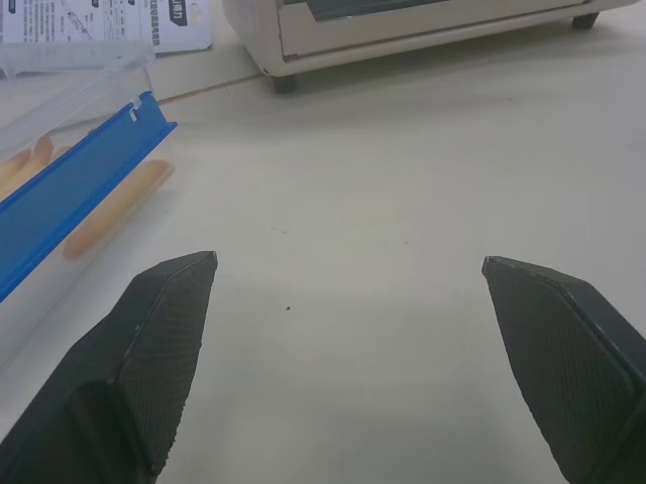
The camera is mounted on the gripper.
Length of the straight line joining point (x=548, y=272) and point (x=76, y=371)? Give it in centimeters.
My estimate is 8.7cm.

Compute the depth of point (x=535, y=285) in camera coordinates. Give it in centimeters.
It's about 7.9cm away.

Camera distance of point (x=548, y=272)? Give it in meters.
0.081m or so.

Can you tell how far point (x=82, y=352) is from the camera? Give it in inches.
Approximately 2.4in.

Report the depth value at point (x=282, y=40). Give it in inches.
Around 9.9in.

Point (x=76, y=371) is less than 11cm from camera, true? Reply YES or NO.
YES.

